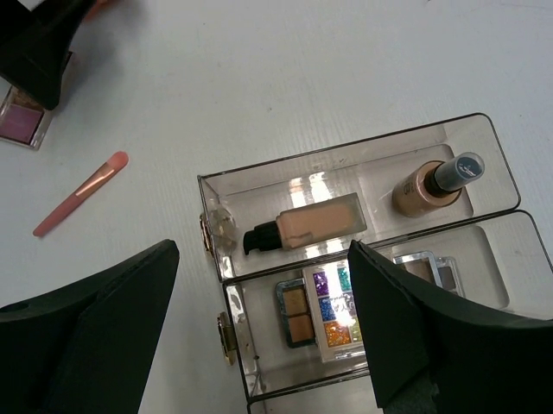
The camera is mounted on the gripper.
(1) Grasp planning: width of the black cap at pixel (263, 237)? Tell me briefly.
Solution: Roughly 2.1 centimetres.
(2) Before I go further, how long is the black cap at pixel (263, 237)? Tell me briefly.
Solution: around 3.1 centimetres
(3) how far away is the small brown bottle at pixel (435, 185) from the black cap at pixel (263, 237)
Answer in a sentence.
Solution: The distance is about 13.4 centimetres.
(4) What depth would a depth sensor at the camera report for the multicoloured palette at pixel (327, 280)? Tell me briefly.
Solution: Approximately 26.2 centimetres.
